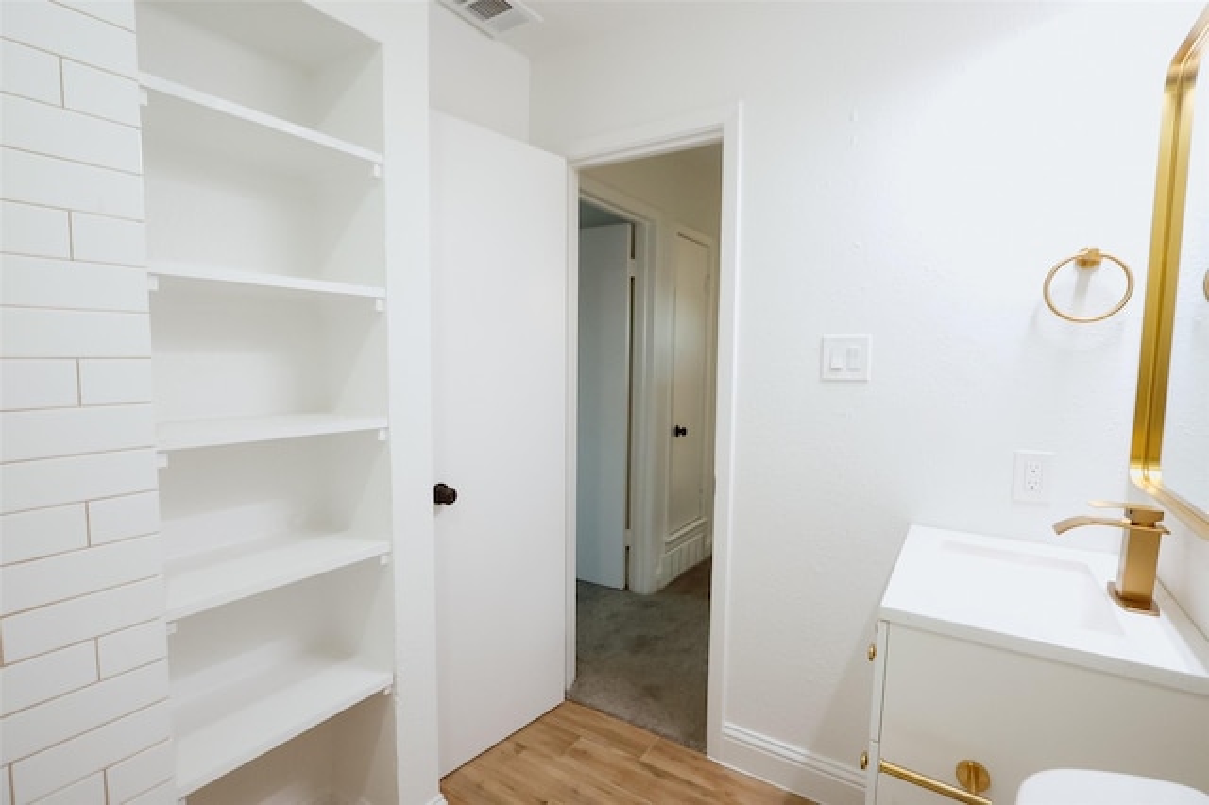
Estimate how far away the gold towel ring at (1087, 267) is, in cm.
126.2
